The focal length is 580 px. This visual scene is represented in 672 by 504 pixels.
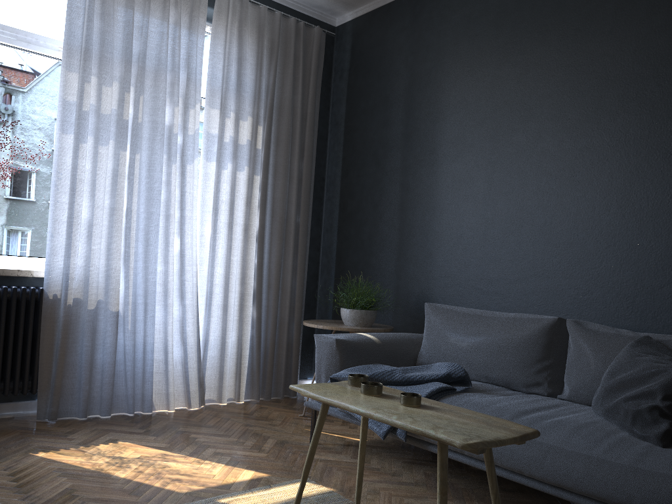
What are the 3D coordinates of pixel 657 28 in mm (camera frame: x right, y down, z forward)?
(1544, -1119, 2797)

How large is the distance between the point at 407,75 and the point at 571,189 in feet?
5.09

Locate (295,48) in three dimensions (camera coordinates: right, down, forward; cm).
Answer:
(-30, -157, 429)

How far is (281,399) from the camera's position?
4.19 metres

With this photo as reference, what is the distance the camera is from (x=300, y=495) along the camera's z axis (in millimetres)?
1895

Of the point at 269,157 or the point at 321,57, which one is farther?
the point at 321,57

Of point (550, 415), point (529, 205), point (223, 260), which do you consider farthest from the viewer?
point (223, 260)

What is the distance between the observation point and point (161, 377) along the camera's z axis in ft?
11.9

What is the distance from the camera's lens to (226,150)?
390cm

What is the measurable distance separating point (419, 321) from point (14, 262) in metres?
2.53

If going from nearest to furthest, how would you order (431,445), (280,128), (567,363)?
(431,445) → (567,363) → (280,128)

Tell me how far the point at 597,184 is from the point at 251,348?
8.07ft

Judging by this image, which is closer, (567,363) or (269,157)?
(567,363)

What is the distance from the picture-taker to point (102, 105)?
3387mm

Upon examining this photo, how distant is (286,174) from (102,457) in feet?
7.42

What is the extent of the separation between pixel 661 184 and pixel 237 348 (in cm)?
274

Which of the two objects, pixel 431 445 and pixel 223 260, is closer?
pixel 431 445

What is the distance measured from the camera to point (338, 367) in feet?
10.2

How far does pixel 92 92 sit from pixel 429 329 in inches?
93.8

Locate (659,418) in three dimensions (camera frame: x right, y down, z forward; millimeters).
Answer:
(1113, 540, 2000)

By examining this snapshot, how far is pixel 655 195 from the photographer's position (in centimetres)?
275

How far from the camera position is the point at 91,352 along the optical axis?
11.1 ft

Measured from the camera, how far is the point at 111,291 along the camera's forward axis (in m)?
3.43
